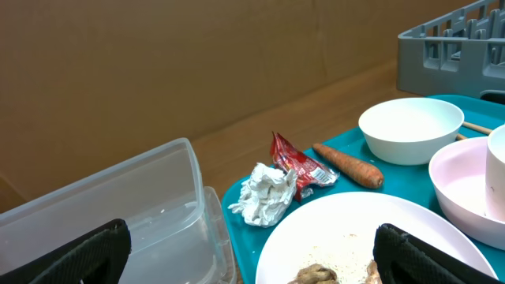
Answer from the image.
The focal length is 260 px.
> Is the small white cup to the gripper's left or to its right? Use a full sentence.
For alignment with the small white cup, the direction of travel is right.
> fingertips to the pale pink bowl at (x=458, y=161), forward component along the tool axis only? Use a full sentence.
Looking down the gripper's axis, the fingertips are behind the pale pink bowl by 16.5 cm.
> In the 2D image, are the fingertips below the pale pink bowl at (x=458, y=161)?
Yes.
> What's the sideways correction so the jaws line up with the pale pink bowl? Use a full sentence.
The off-center distance of the pale pink bowl from the gripper centerline is 22.0 cm right.
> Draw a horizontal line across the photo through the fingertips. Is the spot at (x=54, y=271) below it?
Yes.
